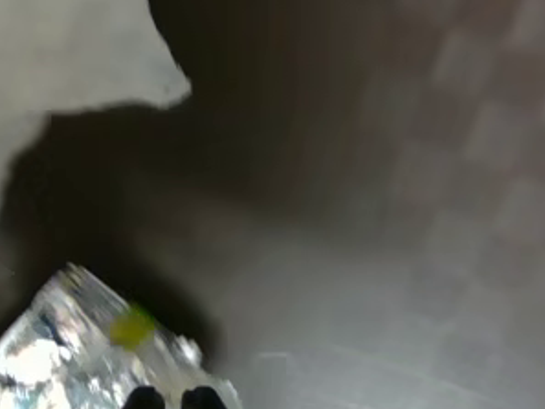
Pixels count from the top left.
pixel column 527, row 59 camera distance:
136 mm.
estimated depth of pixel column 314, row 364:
142 mm.
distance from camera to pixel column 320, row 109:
135 mm.
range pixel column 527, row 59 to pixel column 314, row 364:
81 mm.
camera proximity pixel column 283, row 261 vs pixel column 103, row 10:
Pixel column 103, row 10.
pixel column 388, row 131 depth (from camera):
136 mm.
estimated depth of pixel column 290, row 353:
141 mm.
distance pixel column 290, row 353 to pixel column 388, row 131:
55 mm.
